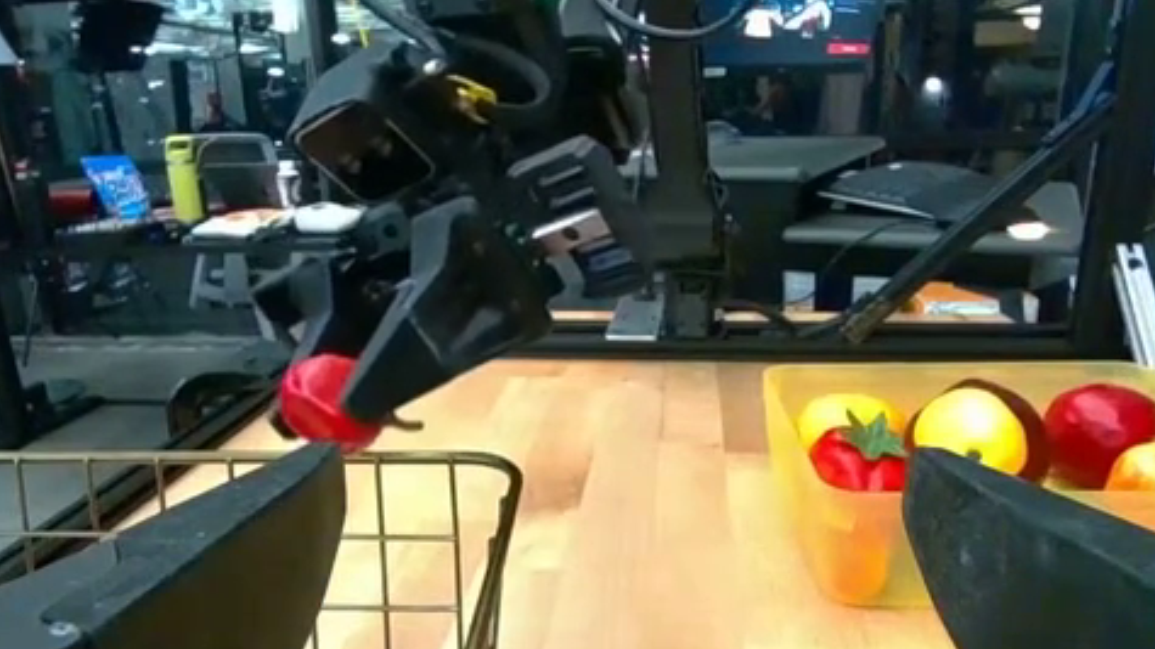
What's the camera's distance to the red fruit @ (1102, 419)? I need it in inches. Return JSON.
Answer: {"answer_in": 15.7}
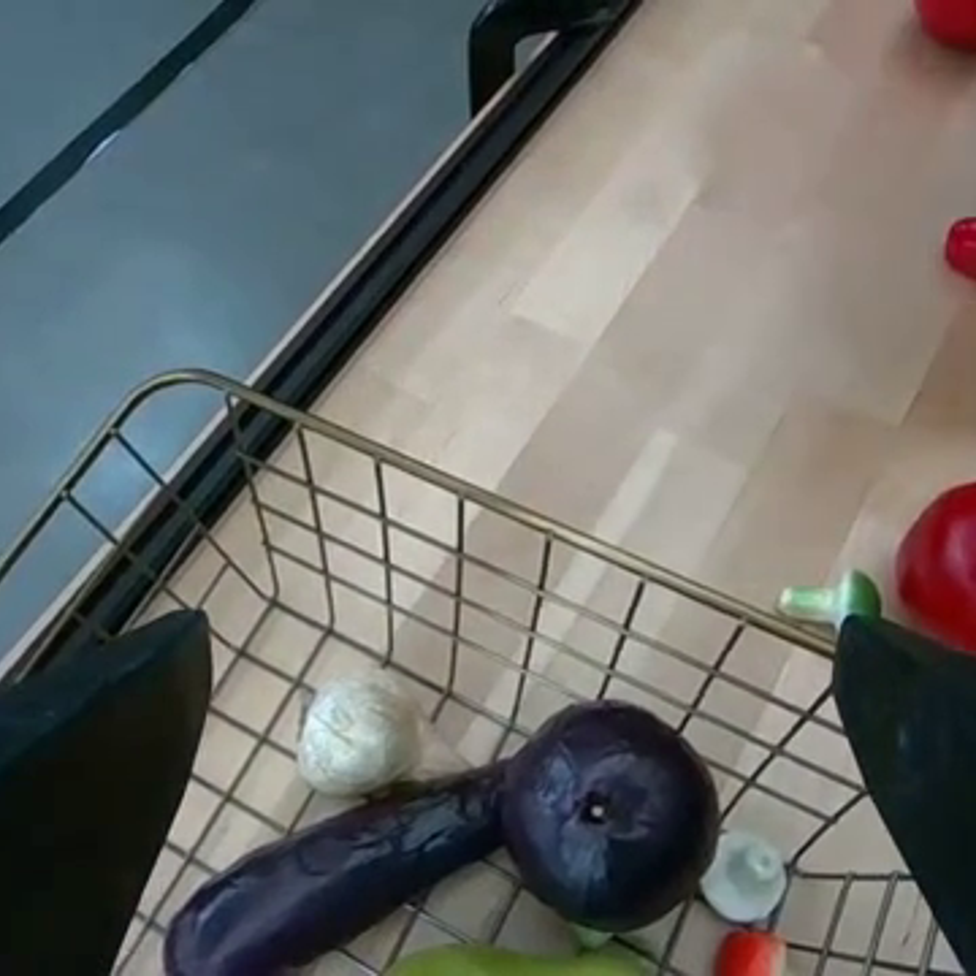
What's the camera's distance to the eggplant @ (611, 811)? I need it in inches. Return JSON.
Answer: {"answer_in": 10.3}
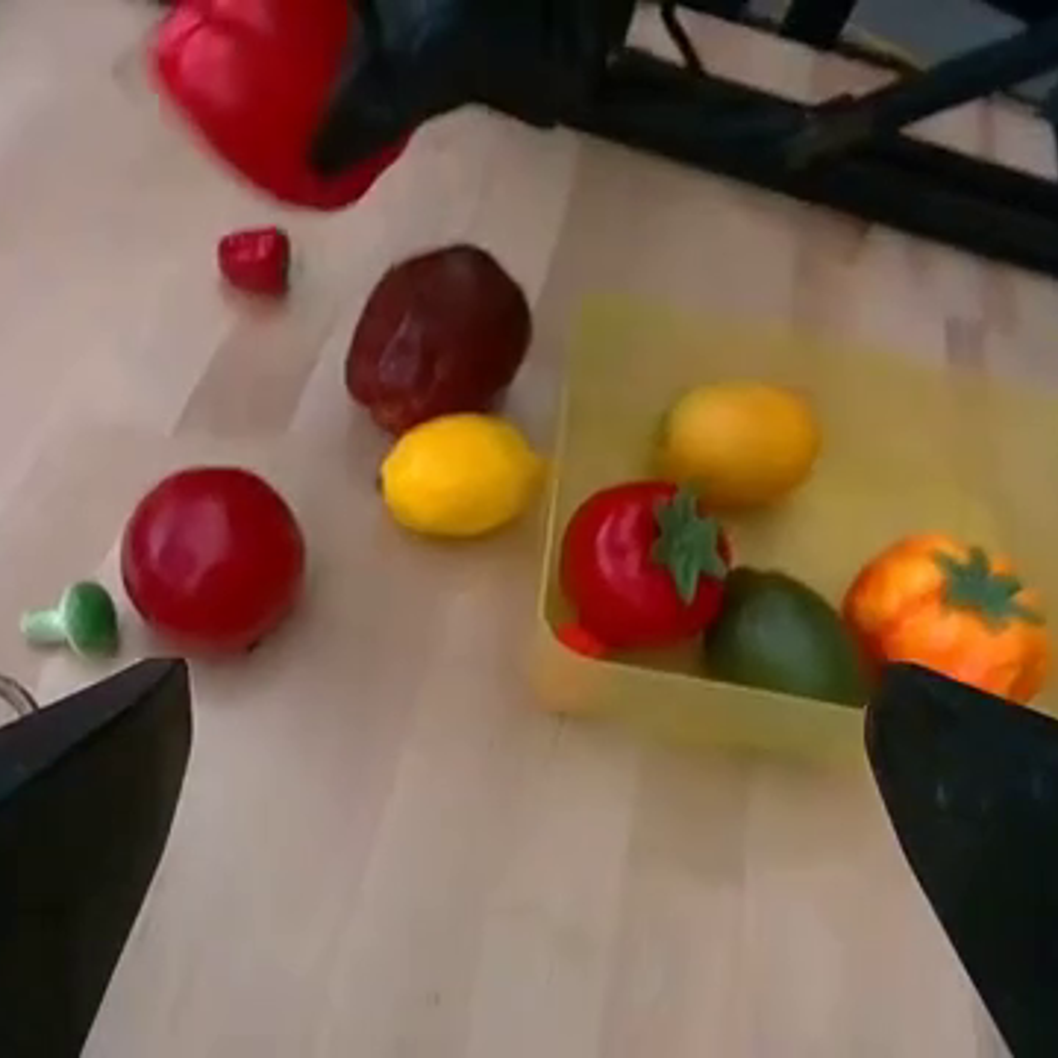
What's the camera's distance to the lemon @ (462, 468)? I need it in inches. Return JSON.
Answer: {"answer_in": 15.5}
